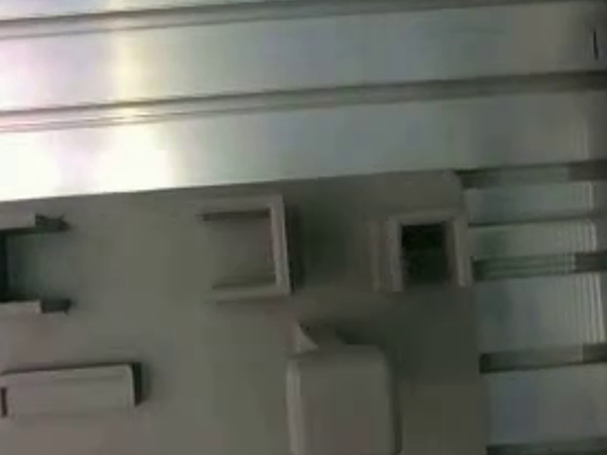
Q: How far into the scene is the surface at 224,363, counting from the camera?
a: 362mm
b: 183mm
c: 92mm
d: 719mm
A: a: 362mm
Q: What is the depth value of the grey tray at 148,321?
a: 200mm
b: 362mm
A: b: 362mm
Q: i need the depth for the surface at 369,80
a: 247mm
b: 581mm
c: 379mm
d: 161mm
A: c: 379mm
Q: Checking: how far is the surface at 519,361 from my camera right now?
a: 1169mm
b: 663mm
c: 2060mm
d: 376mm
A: d: 376mm
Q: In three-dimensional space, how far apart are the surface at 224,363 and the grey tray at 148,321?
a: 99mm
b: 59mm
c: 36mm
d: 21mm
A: c: 36mm
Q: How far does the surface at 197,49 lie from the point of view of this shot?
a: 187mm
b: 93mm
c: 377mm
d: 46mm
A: c: 377mm
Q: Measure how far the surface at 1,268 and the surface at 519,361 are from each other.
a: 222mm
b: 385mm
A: a: 222mm
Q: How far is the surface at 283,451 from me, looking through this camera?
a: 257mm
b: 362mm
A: b: 362mm
